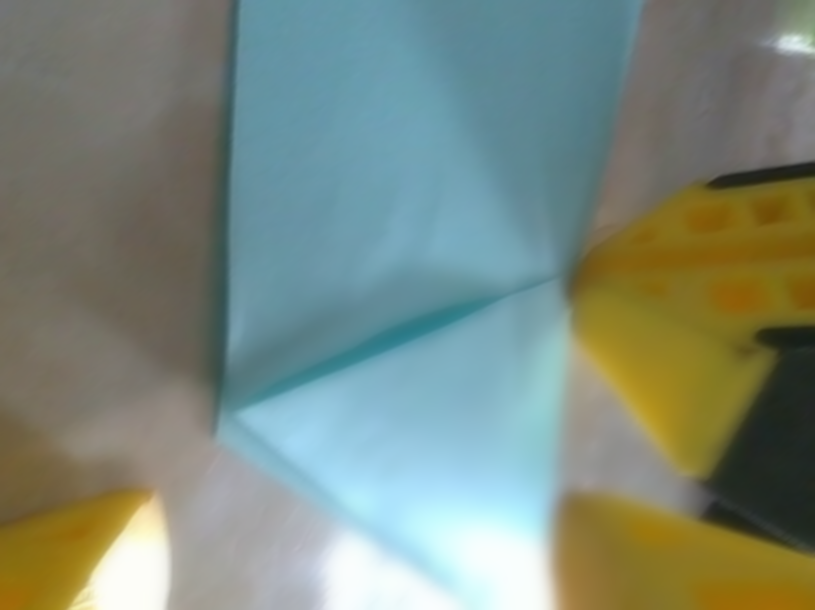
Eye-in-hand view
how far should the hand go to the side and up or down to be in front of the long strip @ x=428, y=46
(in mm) 9 to the right / 47 up
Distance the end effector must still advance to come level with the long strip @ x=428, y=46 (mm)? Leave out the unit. 40
